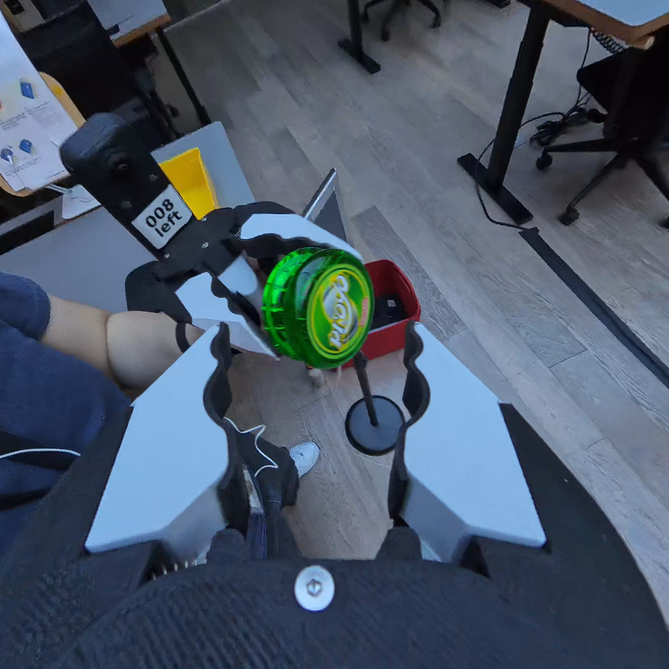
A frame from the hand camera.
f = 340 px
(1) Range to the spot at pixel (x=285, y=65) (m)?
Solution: Roughly 2.88 meters from the viewpoint.
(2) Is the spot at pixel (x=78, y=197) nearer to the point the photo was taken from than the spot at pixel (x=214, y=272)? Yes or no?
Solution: no
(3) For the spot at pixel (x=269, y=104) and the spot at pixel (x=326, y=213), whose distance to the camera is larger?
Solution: The spot at pixel (x=269, y=104) is more distant.
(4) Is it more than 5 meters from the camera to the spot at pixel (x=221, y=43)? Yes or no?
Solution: no
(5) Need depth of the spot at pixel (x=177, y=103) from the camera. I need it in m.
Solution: I'd say 2.90 meters.
